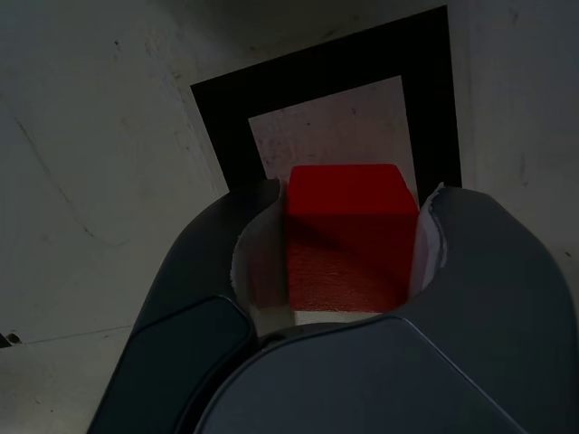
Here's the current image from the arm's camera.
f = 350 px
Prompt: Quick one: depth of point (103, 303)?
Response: 19.3 centimetres

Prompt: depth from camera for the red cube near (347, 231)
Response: 10.4 centimetres

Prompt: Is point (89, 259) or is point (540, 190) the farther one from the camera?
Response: point (89, 259)

